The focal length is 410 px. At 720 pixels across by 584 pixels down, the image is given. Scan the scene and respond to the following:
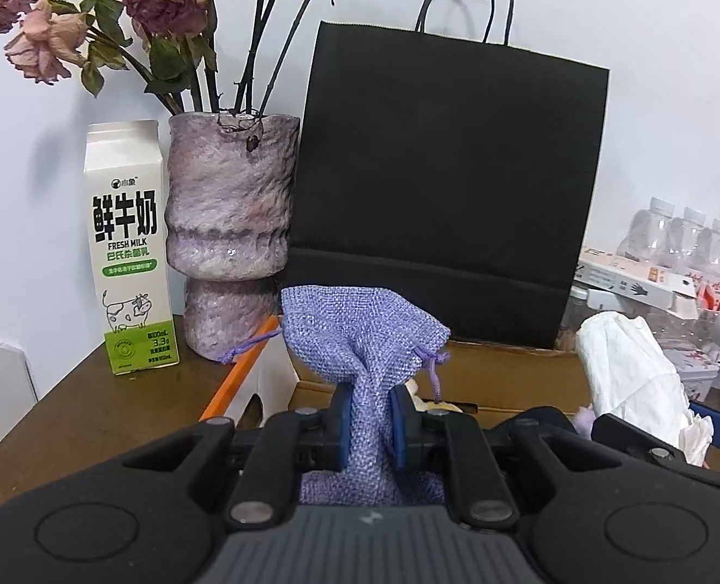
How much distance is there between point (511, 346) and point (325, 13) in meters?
0.391

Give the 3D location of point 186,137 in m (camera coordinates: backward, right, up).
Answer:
(-0.304, -0.147, 0.131)

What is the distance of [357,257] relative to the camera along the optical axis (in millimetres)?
347

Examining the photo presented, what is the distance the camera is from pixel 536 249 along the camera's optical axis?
1.058ft

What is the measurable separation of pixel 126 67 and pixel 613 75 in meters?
0.504

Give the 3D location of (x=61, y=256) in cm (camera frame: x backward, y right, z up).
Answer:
(-49.7, -45.5, 5.4)

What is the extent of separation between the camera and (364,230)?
1.113 ft

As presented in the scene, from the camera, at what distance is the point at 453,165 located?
1.027 ft

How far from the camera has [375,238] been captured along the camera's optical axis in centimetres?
34.0

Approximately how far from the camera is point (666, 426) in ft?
0.448

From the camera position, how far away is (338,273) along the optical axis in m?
0.352

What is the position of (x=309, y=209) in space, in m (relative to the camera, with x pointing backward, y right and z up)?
(-0.338, -0.043, 0.070)

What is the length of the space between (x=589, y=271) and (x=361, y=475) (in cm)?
31.9

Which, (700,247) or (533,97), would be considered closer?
(533,97)

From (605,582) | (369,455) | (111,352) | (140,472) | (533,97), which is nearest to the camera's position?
(605,582)

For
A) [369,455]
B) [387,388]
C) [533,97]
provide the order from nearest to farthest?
[369,455] → [387,388] → [533,97]

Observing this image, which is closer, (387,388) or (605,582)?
(605,582)

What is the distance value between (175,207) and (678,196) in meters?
0.577

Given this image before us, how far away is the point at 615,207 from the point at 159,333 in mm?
521

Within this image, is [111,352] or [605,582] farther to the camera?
[111,352]

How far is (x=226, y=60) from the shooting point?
15.51 inches

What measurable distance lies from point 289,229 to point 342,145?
3.75 inches

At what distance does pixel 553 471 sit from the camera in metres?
0.066
